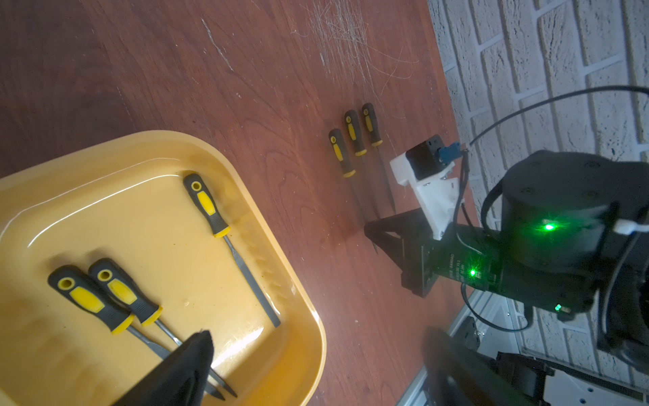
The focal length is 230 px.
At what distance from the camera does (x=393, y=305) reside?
1.218ft

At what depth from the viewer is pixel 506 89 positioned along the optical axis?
491 millimetres

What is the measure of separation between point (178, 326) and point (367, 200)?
275mm

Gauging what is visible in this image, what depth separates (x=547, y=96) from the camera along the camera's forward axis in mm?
449

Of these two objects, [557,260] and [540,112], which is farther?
[540,112]

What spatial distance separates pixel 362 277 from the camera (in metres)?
0.338

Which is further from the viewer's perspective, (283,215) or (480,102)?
(480,102)

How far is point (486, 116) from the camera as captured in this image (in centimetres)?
53.4

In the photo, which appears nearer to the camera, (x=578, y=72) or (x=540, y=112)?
(x=578, y=72)

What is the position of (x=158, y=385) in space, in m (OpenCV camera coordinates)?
(-0.046, 0.048, 0.064)

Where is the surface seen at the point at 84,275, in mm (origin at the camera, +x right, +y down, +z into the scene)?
(-181, 48, 173)

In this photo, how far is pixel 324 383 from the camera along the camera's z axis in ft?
0.959

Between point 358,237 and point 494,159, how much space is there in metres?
0.452

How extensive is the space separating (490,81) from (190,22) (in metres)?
0.589

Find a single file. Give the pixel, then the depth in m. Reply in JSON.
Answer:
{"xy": [211, 208], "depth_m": 0.217}

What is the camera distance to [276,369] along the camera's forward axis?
0.784ft

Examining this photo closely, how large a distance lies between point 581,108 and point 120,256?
0.726 metres

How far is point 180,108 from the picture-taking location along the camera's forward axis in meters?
0.224
